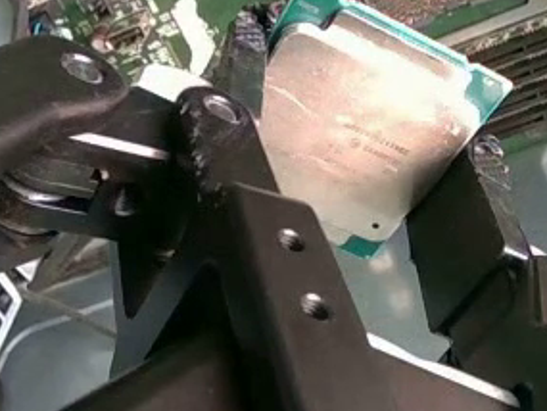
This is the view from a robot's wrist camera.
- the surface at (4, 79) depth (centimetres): 10
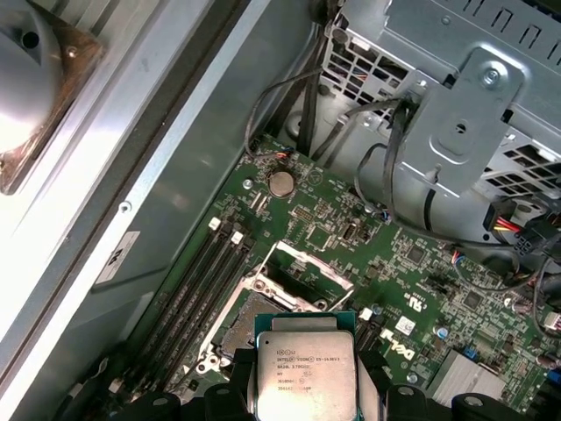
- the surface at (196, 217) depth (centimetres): 28
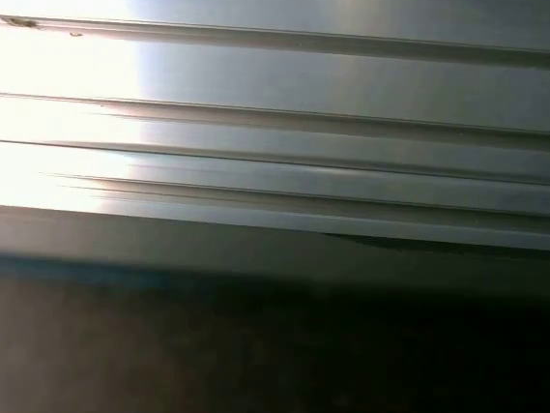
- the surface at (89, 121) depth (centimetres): 20
